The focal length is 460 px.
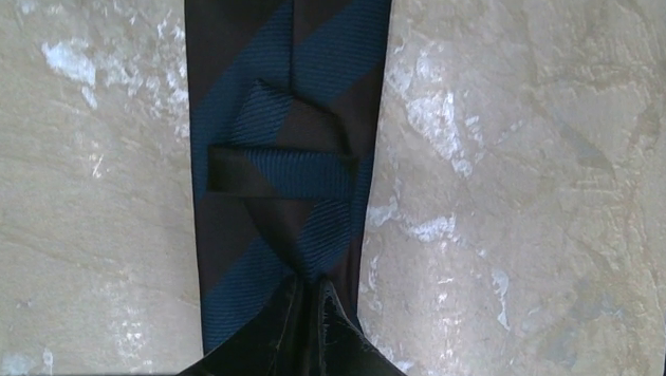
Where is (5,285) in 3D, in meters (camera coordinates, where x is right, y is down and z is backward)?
(-0.108, 0.032, -0.148)

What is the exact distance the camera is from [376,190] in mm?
156

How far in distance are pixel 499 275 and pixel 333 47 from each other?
0.330ft

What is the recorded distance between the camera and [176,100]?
0.143 meters

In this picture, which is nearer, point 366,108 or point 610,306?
point 366,108

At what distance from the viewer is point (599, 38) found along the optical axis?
0.154 meters

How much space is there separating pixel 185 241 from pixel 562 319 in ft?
0.473

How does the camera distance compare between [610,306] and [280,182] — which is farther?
[610,306]

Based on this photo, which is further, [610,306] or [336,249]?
[610,306]

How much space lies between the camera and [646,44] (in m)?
0.156

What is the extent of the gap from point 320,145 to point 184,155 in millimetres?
45

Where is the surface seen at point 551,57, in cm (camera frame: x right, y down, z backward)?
(7.3, -4.3, -15.4)

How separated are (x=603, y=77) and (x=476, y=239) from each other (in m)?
0.070

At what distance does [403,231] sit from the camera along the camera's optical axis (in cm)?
16.0

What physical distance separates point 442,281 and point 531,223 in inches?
1.51

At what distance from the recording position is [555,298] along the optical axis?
172 mm

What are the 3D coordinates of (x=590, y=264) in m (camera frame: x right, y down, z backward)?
(0.097, 0.029, -0.171)

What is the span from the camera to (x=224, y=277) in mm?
150

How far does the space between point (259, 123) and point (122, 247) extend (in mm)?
63

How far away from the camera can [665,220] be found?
0.560ft

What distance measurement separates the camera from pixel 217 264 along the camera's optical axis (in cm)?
14.9
